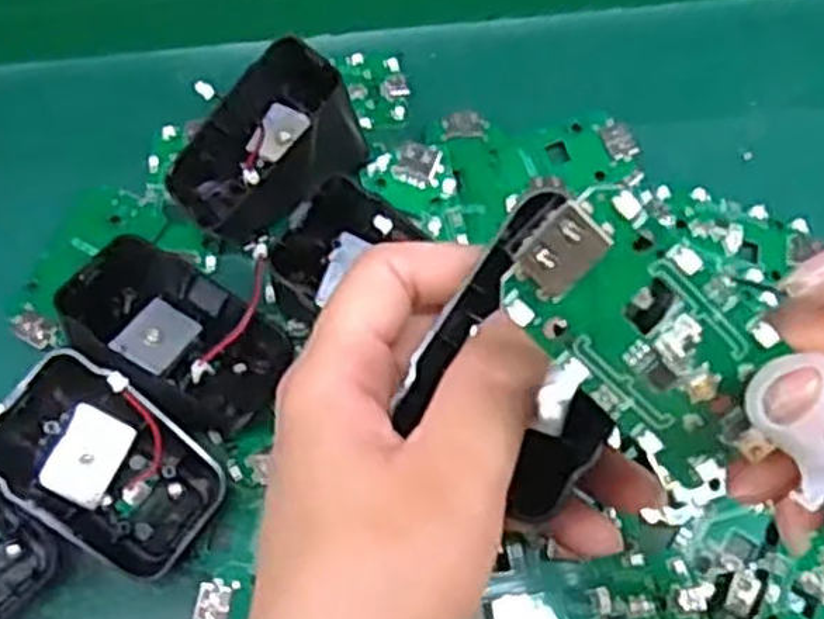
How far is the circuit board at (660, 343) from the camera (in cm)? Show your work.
Edge pixels: (553, 219), (745, 435)
True span: about 5.1 cm
Apparent span = sqrt((745 - 553)^2 + (435 - 219)^2) = 289 px
Focal length: about 960 px
Depth = focal length * true span / apparent span = 960 * 5.1 / 289 = 16.9 cm
